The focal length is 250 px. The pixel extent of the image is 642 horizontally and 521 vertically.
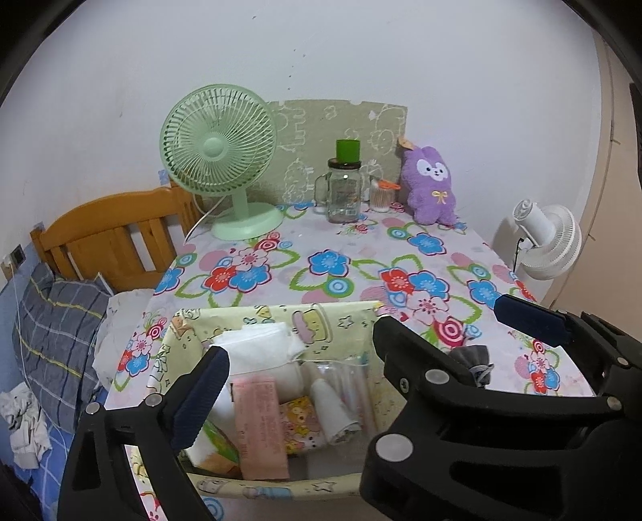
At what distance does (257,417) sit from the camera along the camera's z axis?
6.86 inches

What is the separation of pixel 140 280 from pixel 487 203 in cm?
125.5

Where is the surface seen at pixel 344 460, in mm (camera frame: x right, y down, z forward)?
(19, 163, 179)

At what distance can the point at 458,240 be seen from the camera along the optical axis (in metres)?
0.50

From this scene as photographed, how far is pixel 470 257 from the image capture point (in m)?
0.45

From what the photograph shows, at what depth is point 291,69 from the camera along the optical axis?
0.43m

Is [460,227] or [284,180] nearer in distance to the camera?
[460,227]

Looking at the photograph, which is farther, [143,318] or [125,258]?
[125,258]

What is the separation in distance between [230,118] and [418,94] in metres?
0.48

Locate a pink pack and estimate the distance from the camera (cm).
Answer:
(259,425), 17.0 cm

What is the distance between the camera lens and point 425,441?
0.04 m

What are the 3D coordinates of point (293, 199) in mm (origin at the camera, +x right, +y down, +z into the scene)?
(-83, -221, 649)

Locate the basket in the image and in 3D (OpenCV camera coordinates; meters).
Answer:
(276, 315), at (-0.041, 0.031, 0.211)

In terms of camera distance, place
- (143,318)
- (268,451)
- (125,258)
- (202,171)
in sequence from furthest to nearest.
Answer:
(125,258)
(202,171)
(143,318)
(268,451)

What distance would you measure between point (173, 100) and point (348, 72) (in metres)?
0.45

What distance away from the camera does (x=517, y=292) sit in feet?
1.18

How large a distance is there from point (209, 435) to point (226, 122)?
41.8 cm

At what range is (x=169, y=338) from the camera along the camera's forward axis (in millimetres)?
181

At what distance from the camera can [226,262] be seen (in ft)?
1.44
